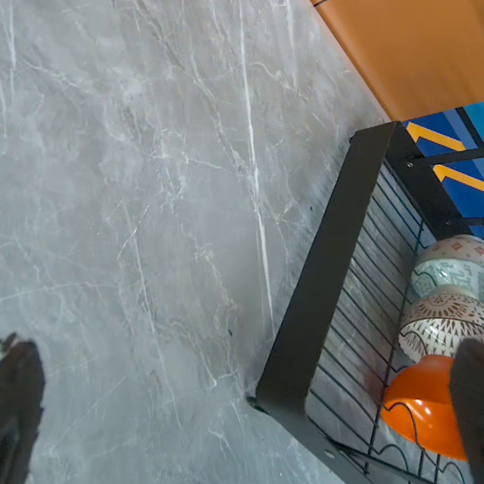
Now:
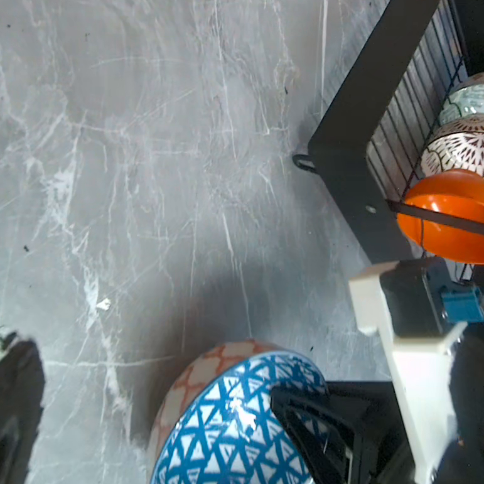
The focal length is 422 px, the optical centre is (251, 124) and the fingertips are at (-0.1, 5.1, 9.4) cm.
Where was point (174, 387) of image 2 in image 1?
out of view
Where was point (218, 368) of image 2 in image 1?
out of view
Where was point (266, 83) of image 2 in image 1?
[207, 334]
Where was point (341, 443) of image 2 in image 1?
out of view
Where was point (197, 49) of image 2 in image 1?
[127, 333]
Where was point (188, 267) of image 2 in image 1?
out of view
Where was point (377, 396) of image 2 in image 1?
out of view
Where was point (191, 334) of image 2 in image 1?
out of view
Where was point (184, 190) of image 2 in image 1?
out of view
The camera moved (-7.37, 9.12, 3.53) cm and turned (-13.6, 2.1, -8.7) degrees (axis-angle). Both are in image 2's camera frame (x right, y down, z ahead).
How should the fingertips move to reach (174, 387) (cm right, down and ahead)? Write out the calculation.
Match in image 1: out of view, so can't triangulate
Estimated depth ≈ 24.5 cm
Right of the camera ≈ -4.4 cm
Down from the camera ≈ 14.3 cm
From the fingertips = (right, down, depth) - fingertips = (-4.4, 14.3, 24.5) - (-0.1, 5.1, 9.4) = (-4.3, 9.2, 15.1) cm
Would closing now pinch that exact spot? no
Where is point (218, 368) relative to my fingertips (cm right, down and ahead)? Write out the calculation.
Match in image 1: out of view, so can't triangulate
Estimated depth ≈ 23.7 cm
Right of the camera ≈ -1.8 cm
Down from the camera ≈ 12.9 cm
From the fingertips = (right, down, depth) - fingertips = (-1.8, 12.9, 23.7) - (-0.1, 5.1, 9.4) = (-1.7, 7.8, 14.3) cm
Would closing now pinch that exact spot? no
